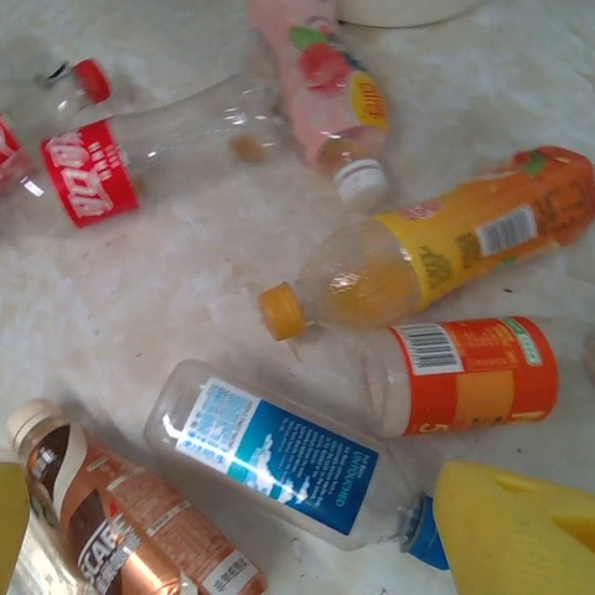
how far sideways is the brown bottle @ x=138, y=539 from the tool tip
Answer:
Left by 0.041 m
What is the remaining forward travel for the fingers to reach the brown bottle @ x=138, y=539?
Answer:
0.082 m
